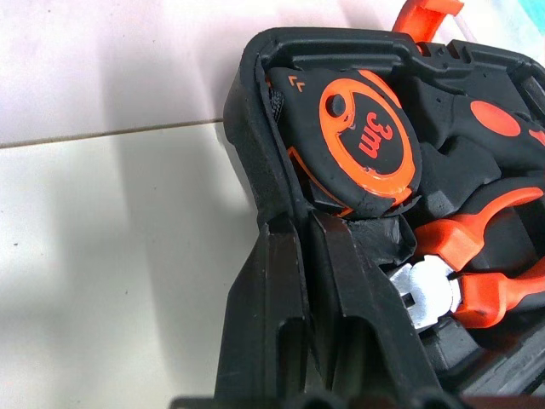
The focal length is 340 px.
From where the picture was taken, pixel (112, 300) is about 3.9 inches away.
From where the picture was taken, pixel (499, 117) is about 5.9 inches away.
From where the picture was taken, pixel (248, 118) is about 3.8 inches away.
